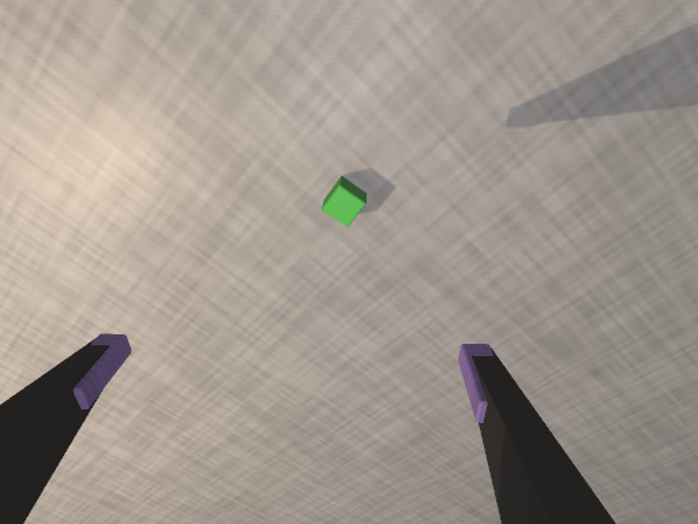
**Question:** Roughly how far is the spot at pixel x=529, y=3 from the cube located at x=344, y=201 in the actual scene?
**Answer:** Looks like 5.0 inches.

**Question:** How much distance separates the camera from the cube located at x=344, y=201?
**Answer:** 8.5 inches, roughly.

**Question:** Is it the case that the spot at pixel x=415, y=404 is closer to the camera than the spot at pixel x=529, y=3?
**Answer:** No.

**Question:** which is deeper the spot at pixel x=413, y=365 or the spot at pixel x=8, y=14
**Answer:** The farther one is the spot at pixel x=413, y=365.

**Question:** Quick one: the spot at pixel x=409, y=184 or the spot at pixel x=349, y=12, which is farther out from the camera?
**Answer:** The spot at pixel x=409, y=184 is further.

